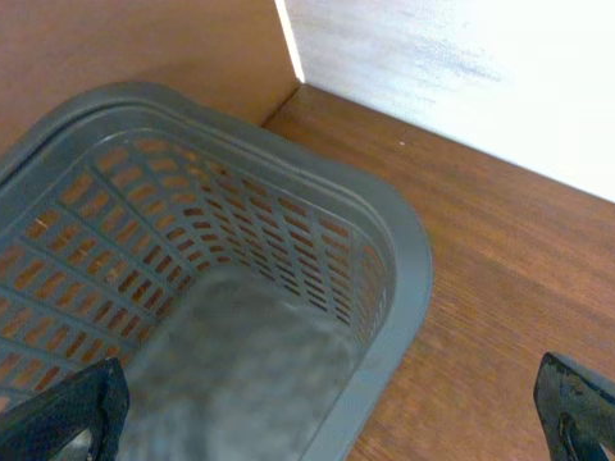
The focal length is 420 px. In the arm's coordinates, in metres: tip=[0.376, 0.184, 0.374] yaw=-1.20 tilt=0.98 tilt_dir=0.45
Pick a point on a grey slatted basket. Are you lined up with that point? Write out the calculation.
Grey slatted basket: at (397, 256)
Where the gripper would land if lowered straight down: (360, 421)
Offset right in the picture ~ 0.021 m
Offset up in the picture ~ 0.077 m
Picture right, in the arm's axes = (cos(yaw), sin(yaw)) = (cos(-1.20), sin(-1.20)) = (0.362, -0.932)
Picture up, in the arm's axes = (-sin(yaw), cos(yaw)) = (0.932, 0.362)
Move = offset right * picture right + offset up * picture up = 0.021 * (0.362, -0.932) + 0.077 * (0.932, 0.362) = (0.079, 0.008) m
Target = tip + move = (0.376, 0.184) + (0.079, 0.008) = (0.455, 0.192) m
Distance to move = sqrt(0.079**2 + 0.008**2) = 0.079 m
Lined up (within 0.02 m)? 0.079 >= 0.02, so no
